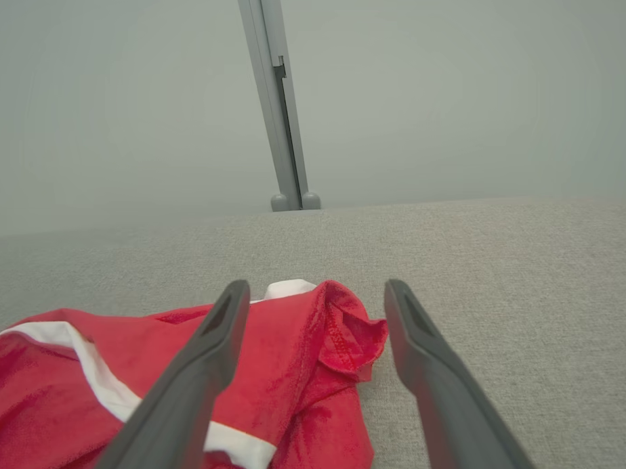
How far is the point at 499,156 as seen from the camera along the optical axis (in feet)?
2.147

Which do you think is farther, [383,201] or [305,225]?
[383,201]

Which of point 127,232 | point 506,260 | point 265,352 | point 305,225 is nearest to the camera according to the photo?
point 265,352

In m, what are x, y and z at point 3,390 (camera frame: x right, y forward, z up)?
(-0.178, 0.178, -0.090)

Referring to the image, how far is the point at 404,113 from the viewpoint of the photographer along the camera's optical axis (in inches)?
24.89

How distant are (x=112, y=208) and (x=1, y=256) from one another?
0.421 meters

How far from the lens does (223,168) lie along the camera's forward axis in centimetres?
73.7

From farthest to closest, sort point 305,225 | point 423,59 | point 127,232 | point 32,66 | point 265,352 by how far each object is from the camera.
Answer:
point 32,66 > point 423,59 > point 127,232 > point 305,225 > point 265,352

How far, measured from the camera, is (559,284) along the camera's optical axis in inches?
9.98

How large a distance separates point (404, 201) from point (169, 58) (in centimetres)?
53.1

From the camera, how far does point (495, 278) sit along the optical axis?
267mm

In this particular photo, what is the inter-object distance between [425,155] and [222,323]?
25.87 inches

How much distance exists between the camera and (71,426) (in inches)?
6.72

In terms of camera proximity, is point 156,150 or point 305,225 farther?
point 156,150

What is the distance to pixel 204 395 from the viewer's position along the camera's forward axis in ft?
0.224

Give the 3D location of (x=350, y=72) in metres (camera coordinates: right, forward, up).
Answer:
(0.065, 0.605, 0.282)

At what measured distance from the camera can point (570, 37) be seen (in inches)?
21.12

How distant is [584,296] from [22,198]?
112.0 cm

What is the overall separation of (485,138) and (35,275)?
2.378ft

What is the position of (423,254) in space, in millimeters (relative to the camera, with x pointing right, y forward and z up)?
(100, 305, -18)

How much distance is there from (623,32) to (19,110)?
1126 millimetres

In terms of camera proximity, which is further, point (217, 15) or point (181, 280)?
point (217, 15)

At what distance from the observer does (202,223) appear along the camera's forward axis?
42.4 cm
